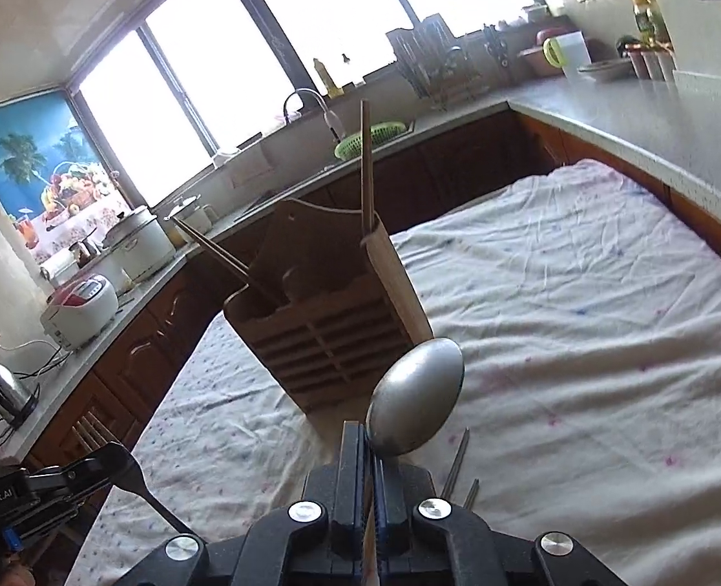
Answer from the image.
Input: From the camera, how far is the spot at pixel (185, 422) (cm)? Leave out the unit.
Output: 45.8
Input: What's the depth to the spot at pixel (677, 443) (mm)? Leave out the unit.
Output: 163
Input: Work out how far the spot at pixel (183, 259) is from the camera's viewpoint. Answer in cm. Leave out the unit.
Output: 150.1
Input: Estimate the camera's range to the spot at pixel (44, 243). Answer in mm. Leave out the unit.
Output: 1481
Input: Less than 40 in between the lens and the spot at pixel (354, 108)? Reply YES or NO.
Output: NO.
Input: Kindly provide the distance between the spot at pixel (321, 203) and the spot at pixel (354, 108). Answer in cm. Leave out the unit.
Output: 57.6
